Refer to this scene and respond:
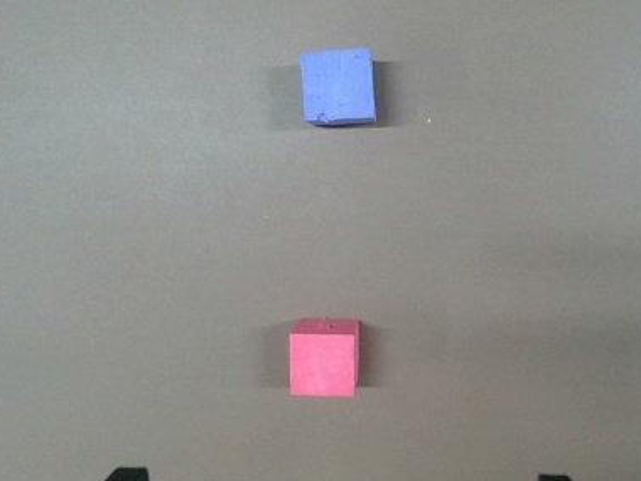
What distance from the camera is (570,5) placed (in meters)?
0.59

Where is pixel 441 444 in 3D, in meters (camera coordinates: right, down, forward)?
(0.123, 0.209, 0.654)

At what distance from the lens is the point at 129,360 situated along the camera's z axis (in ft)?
2.24

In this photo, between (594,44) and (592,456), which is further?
(592,456)

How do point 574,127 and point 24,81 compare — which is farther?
point 24,81

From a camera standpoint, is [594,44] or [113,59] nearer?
[594,44]

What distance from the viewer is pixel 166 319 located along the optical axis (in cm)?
67.3

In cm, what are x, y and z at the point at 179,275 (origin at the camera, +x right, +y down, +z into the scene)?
(-13.9, 3.6, 66.6)

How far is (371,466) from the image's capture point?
0.67 meters

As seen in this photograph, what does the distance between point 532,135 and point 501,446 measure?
31.3cm

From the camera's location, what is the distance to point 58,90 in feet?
2.17

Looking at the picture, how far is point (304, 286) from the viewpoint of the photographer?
653 mm

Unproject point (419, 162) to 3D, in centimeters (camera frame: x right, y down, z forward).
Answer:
(9.5, -7.4, 62.7)

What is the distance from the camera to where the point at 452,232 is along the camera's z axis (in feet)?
2.07

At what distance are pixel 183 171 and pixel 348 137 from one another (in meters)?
0.16

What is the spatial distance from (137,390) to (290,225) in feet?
0.77

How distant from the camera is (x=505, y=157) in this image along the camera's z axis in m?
0.62

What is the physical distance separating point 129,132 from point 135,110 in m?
0.02

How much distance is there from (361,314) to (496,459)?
8.08 inches

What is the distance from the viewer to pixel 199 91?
0.64 m

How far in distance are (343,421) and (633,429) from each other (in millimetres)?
296
